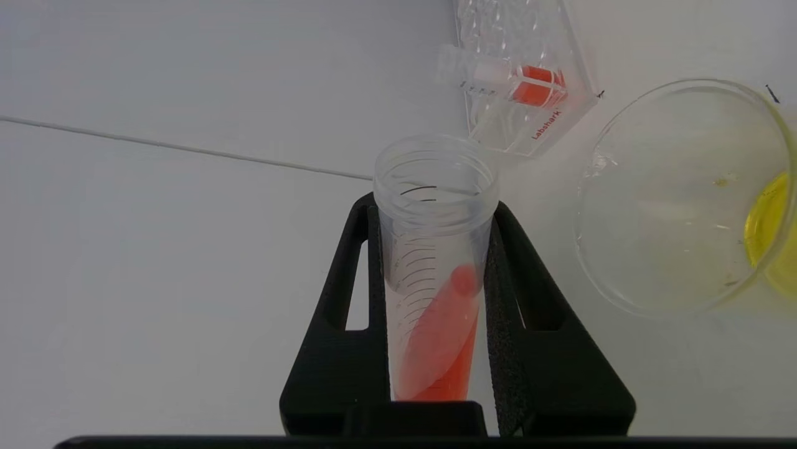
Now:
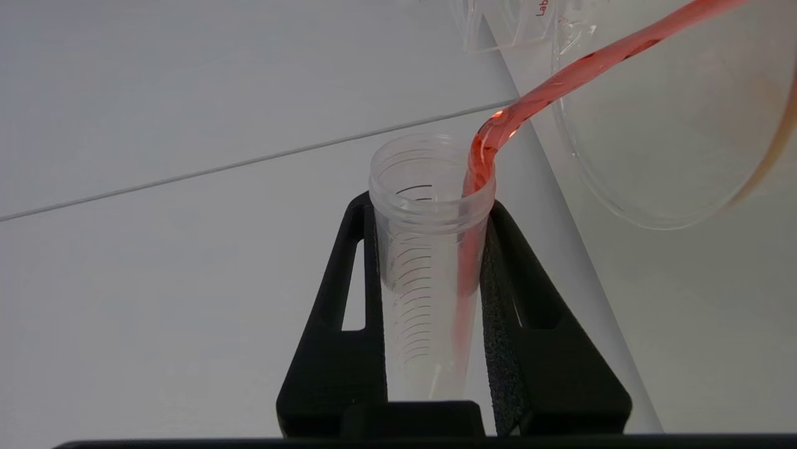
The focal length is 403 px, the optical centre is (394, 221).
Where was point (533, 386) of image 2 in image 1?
on the gripper
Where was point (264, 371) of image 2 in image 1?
[172, 368]
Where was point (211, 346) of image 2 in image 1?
[120, 324]
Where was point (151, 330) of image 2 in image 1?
[55, 286]
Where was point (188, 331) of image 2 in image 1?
[99, 300]
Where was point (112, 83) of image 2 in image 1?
[116, 27]
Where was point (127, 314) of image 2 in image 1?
[32, 260]
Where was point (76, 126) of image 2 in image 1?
[56, 49]
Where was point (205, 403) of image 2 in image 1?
[88, 385]
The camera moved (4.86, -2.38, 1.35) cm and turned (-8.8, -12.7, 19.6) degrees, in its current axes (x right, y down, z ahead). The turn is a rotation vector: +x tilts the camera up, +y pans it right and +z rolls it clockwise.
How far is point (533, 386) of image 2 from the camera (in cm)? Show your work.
In image 1: it moves with the camera, so can't triangulate
Estimated depth: about 6.6 cm
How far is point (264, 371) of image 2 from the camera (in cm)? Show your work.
In image 1: (172, 368)
Lens distortion: small
With the camera's turn undone = (172, 368) rotated by (8.8, 12.7, -19.6) degrees = (327, 337)
Parallax in x = 327 - 264 = 63 px
Pixels from centre = 327 - 394 = -67 px
Depth = (focal length * move right - pixels from centre * move ahead) / parallax = (403 * 4.86 - (-67) * 1.35) / 63 = (1958.58 - (-90.45)) / 63 = 2049.03 / 63 = 32.5 cm
